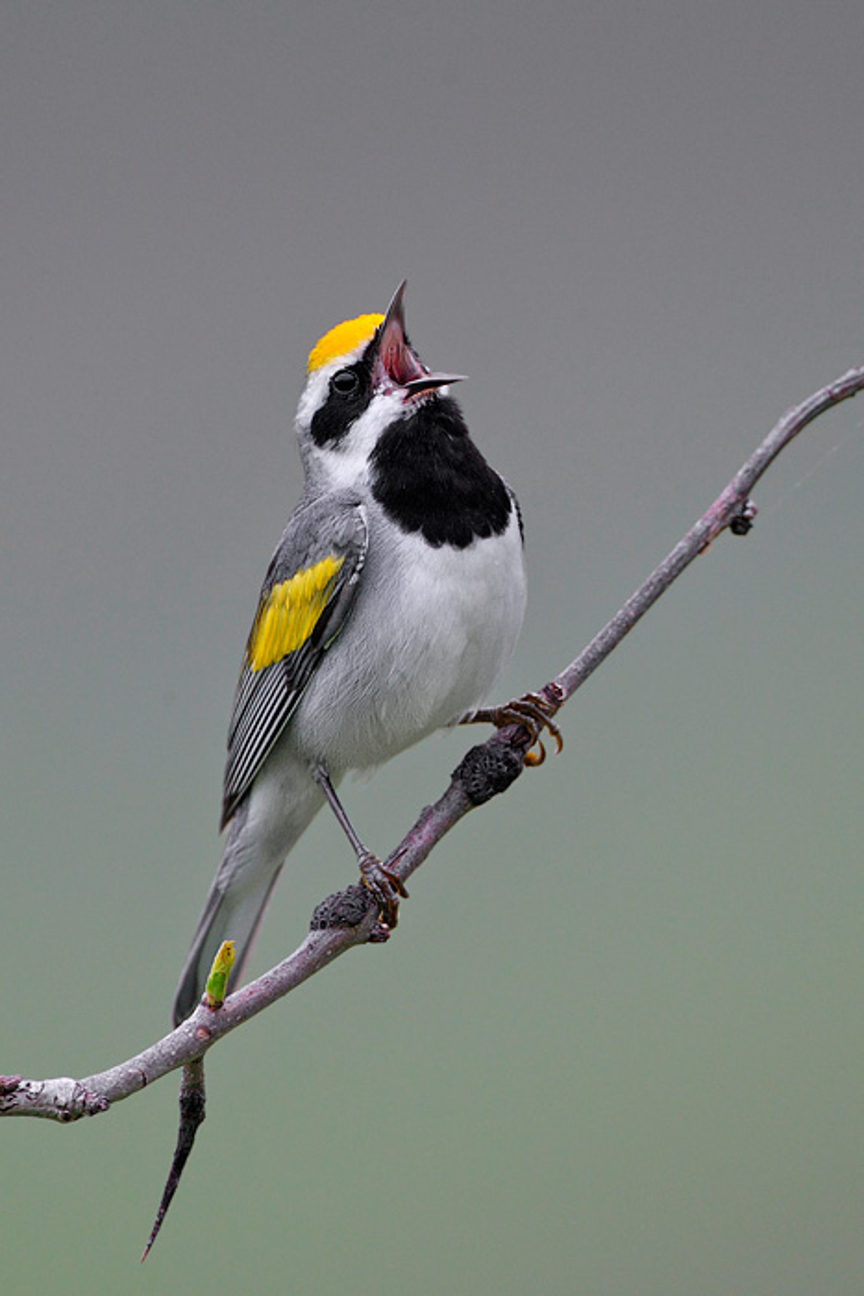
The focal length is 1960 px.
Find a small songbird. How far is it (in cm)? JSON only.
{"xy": [363, 617], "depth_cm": 30.2}
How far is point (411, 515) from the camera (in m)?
0.299
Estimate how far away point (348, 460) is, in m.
0.306
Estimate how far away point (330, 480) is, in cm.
31.1
